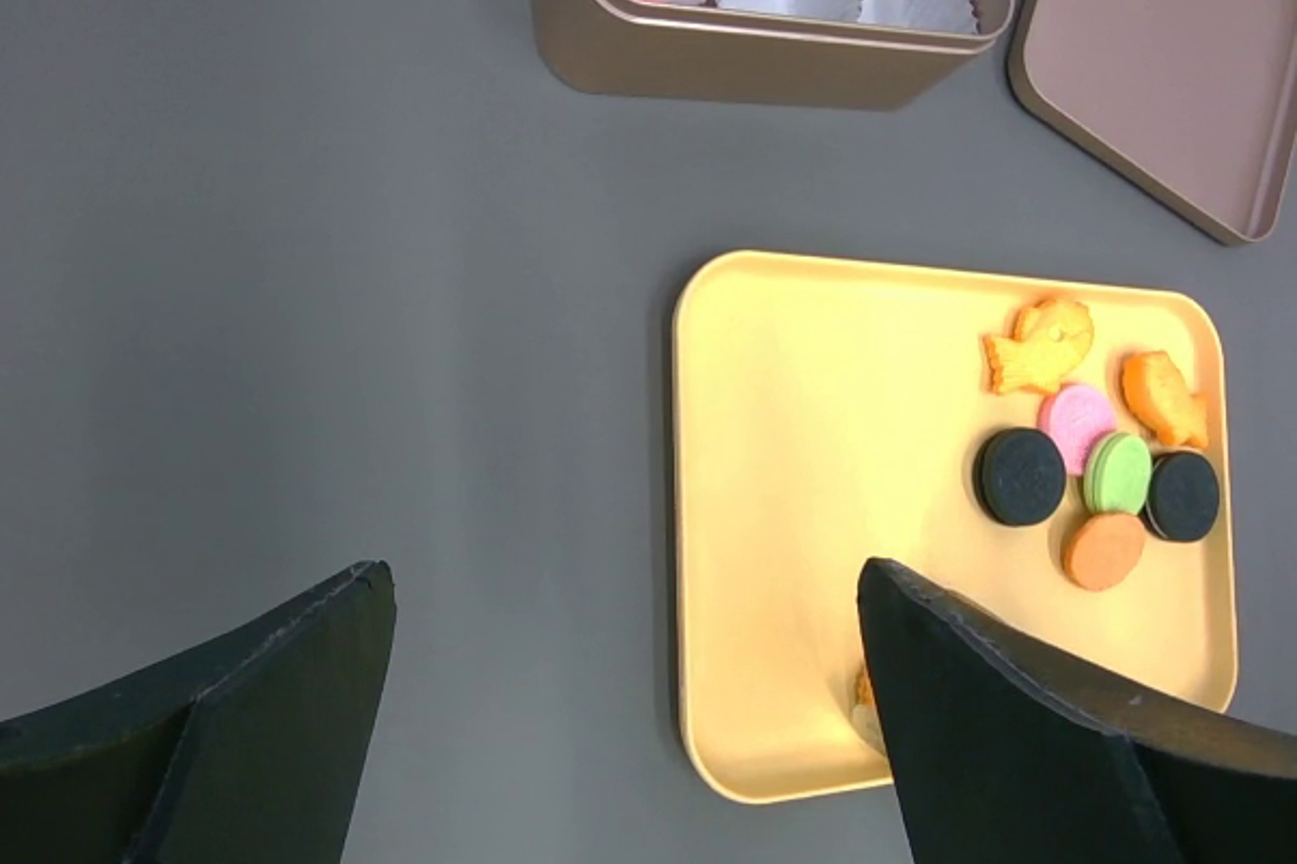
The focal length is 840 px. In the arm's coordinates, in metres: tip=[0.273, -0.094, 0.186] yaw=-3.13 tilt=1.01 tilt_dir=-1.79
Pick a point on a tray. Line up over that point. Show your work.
Tray: at (834, 406)
Going straight down, the gripper lands at: (468, 570)
Gap right in the picture: about 0.155 m
Gap up in the picture: about 0.069 m
Picture right, in the arm's axes = (cos(yaw), sin(yaw)) = (cos(-3.13), sin(-3.13)) = (-1.000, -0.012)
Picture up, in the arm's axes = (-sin(yaw), cos(yaw)) = (0.012, -1.000)
Move = gap right * picture right + gap up * picture up = 0.155 * (-1.000, -0.012) + 0.069 * (0.012, -1.000) = (-0.154, -0.071) m
Goal = tip + move = (0.273, -0.094) + (-0.154, -0.071) = (0.119, -0.165) m
Distance to move = sqrt((-0.154)^2 + (-0.071)^2) = 0.170 m
Already lined up (within 0.02 m)? 0.170 >= 0.02, so no
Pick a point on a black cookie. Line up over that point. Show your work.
Black cookie: at (1022, 472)
Going straight down, the gripper lands at: (468, 570)
Gap right in the picture: about 0.247 m
Gap up in the picture: about 0.042 m
Picture right, in the arm's axes = (cos(yaw), sin(yaw)) = (cos(-3.13), sin(-3.13)) = (-1.000, -0.012)
Picture up, in the arm's axes = (-sin(yaw), cos(yaw)) = (0.012, -1.000)
Move = gap right * picture right + gap up * picture up = 0.247 * (-1.000, -0.012) + 0.042 * (0.012, -1.000) = (-0.246, -0.045) m
Goal = tip + move = (0.273, -0.094) + (-0.246, -0.045) = (0.027, -0.139) m
Distance to move = sqrt((-0.246)^2 + (-0.045)^2) = 0.250 m
Already lined up (within 0.02 m)? 0.250 >= 0.02, so no
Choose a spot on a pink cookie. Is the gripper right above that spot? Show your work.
Pink cookie: at (1078, 416)
Going straight down, the gripper lands at: (468, 570)
Gap right in the picture: about 0.288 m
Gap up in the picture: about 0.072 m
Picture right, in the arm's axes = (cos(yaw), sin(yaw)) = (cos(-3.13), sin(-3.13)) = (-1.000, -0.012)
Picture up, in the arm's axes = (-sin(yaw), cos(yaw)) = (0.012, -1.000)
Move = gap right * picture right + gap up * picture up = 0.288 * (-1.000, -0.012) + 0.072 * (0.012, -1.000) = (-0.287, -0.075) m
Goal = tip + move = (0.273, -0.094) + (-0.287, -0.075) = (-0.014, -0.169) m
Distance to move = sqrt((-0.287)^2 + (-0.075)^2) = 0.297 m
Lined up (within 0.02 m)? 0.297 >= 0.02, so no
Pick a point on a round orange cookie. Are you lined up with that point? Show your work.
Round orange cookie: at (1104, 556)
Going straight down, the gripper lands at: (468, 570)
Gap right in the picture: about 0.299 m
Gap up in the picture: about 0.005 m
Picture right, in the arm's axes = (cos(yaw), sin(yaw)) = (cos(-3.13), sin(-3.13)) = (-1.000, -0.012)
Picture up, in the arm's axes = (-sin(yaw), cos(yaw)) = (0.012, -1.000)
Move = gap right * picture right + gap up * picture up = 0.299 * (-1.000, -0.012) + 0.005 * (0.012, -1.000) = (-0.299, -0.009) m
Goal = tip + move = (0.273, -0.094) + (-0.299, -0.009) = (-0.026, -0.103) m
Distance to move = sqrt((-0.299)^2 + (-0.009)^2) = 0.299 m
Lined up (within 0.02 m)? 0.299 >= 0.02, so no
